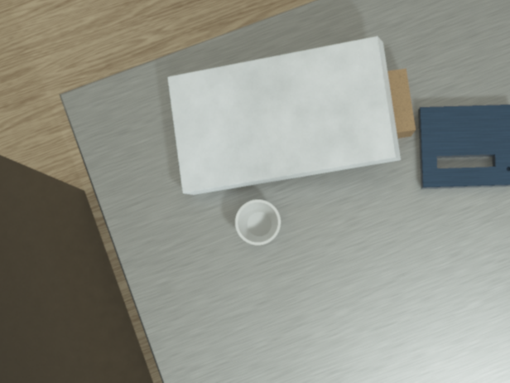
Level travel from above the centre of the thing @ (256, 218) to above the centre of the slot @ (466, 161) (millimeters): 223 mm
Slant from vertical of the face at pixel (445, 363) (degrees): 90°
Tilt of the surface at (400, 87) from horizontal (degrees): 0°
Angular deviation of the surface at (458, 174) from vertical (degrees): 90°
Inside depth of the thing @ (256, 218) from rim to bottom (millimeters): 32 mm
